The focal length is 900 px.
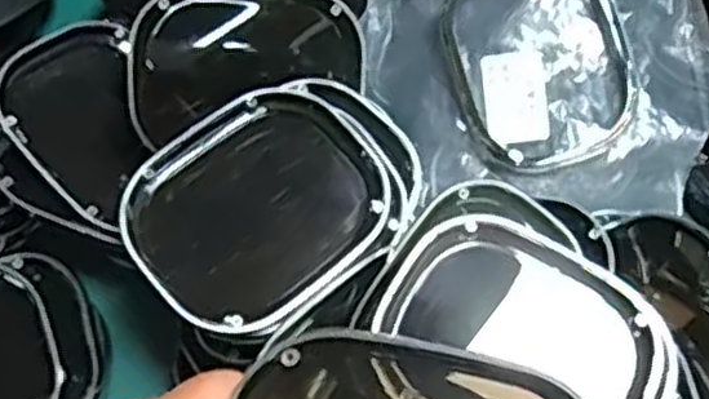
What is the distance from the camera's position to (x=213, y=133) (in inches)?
20.68

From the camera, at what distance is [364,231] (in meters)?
0.512

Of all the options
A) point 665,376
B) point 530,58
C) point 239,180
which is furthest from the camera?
point 530,58

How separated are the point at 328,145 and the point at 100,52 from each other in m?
0.175

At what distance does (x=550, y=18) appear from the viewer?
58.6 centimetres

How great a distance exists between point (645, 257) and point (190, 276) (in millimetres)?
290

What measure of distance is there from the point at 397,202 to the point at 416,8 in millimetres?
169

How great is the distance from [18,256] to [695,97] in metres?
0.428

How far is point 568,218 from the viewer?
539mm

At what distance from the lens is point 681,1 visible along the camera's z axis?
574 millimetres

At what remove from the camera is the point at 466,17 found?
597mm

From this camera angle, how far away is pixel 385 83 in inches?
24.68

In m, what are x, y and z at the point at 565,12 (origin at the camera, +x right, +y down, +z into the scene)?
(0.140, -0.124, 0.586)

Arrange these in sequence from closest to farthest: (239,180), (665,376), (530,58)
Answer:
(665,376)
(239,180)
(530,58)

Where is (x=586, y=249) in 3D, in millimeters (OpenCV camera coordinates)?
(137, 30, 522)

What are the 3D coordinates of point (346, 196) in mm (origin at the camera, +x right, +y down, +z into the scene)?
(-4, -2, 520)

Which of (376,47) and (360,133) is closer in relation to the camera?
(360,133)

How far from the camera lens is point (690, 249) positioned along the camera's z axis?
58.0 centimetres

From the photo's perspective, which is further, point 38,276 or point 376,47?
point 376,47

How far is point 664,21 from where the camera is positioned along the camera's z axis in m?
0.576

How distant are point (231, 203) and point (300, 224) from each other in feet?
0.134

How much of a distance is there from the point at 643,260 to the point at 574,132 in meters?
0.095
